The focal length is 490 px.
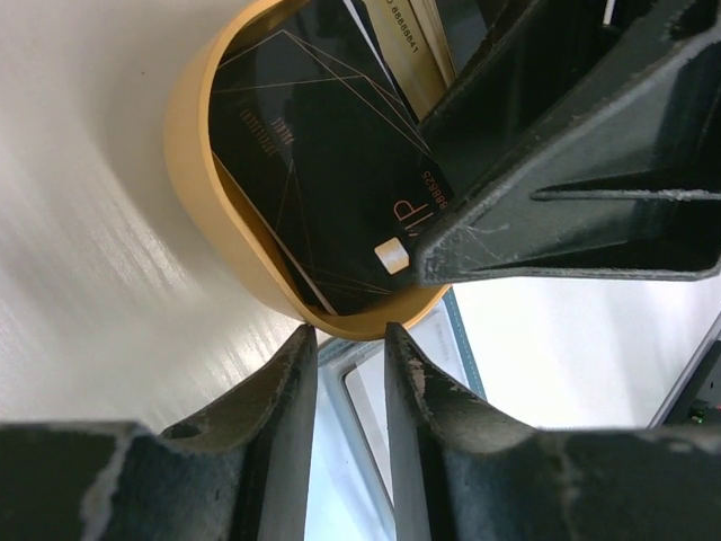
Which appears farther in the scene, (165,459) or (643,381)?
(643,381)

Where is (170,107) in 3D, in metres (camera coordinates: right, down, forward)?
(-0.051, -0.044, 0.130)

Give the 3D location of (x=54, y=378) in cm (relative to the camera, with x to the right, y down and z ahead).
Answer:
(-8.6, 3.0, 13.5)

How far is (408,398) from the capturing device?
88mm

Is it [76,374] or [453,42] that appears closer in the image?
[76,374]

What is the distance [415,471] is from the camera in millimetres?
75

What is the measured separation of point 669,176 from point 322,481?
0.500ft

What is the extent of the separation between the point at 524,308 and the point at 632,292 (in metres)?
0.12

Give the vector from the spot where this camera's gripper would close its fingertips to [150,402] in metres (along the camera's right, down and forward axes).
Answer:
(-0.062, 0.023, 0.002)

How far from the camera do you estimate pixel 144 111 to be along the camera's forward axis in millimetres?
143

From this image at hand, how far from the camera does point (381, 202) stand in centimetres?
15.0

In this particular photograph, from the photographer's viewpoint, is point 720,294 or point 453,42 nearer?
point 453,42

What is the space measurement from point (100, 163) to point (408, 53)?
109mm

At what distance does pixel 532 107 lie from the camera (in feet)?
0.50

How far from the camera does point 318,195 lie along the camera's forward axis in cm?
14.9

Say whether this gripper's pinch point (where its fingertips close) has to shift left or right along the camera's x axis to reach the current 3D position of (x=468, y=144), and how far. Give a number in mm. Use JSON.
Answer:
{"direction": "right", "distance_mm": 38}

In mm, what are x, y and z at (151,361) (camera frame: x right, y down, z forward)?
(-65, 28, 150)

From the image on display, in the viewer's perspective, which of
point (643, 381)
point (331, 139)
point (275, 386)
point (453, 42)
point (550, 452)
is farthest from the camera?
point (643, 381)

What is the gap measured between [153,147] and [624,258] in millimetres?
138

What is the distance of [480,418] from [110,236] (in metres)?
0.12

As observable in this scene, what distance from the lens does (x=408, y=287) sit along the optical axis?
6.07 inches

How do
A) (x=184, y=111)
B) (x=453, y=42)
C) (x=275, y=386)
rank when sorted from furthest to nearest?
(x=453, y=42) → (x=184, y=111) → (x=275, y=386)

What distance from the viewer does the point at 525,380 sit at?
27.1 centimetres

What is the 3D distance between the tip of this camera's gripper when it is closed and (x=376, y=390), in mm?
51

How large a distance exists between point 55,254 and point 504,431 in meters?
0.12

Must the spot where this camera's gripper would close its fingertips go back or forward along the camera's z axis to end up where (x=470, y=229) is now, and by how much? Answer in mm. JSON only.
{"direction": "back", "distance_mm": 30}

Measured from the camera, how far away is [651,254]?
131 mm
